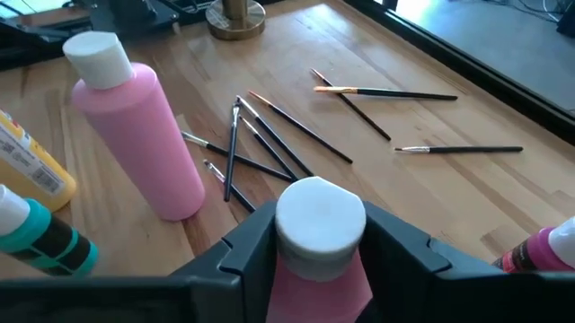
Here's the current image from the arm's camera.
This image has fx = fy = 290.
<question>From end to end, how long is the tall pink bottle located at 119,97?
(A) 16.0cm
(B) 22.7cm</question>
<answer>A</answer>
